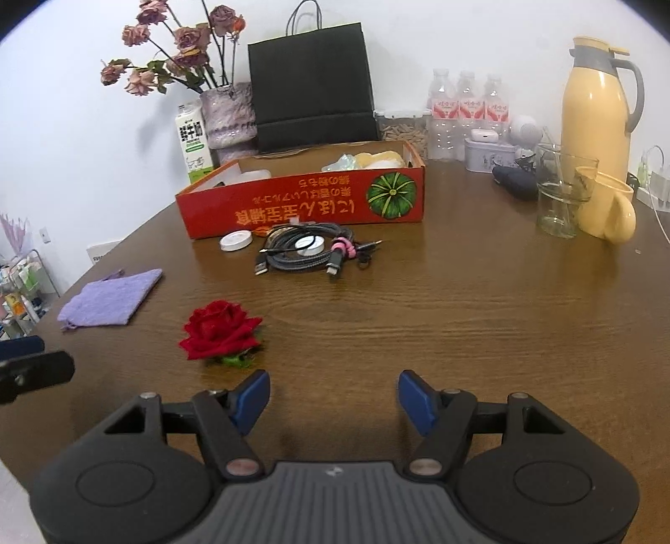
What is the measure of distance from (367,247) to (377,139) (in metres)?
0.38

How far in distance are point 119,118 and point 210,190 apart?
771mm

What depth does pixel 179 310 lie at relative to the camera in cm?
27.8

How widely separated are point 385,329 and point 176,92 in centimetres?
88.0

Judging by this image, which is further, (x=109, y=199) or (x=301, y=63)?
(x=109, y=199)

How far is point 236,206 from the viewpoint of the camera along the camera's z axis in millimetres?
373

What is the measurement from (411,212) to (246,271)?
0.20 meters

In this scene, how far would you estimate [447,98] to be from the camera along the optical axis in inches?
21.44

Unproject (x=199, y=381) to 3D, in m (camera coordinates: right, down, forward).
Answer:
(-0.098, 0.057, 0.204)

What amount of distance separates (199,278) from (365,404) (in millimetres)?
239

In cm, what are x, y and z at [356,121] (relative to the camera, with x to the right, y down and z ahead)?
(4.3, -36.6, 55.4)

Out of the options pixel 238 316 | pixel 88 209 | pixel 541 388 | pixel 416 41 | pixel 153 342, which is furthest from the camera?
pixel 88 209

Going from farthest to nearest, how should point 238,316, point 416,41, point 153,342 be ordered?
point 416,41 > point 153,342 > point 238,316

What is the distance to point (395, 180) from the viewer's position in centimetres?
33.3

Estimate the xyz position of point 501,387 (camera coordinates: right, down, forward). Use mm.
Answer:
(103, 53, 170)

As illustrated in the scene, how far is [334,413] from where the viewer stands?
0.573 ft

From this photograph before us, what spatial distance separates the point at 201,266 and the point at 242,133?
42.6 cm

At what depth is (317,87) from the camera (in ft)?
1.71

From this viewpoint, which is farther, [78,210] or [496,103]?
[78,210]

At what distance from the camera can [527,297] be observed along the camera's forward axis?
23.3cm

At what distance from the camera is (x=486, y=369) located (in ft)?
0.60

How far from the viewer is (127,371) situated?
0.712 ft

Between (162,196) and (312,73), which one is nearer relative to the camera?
(312,73)
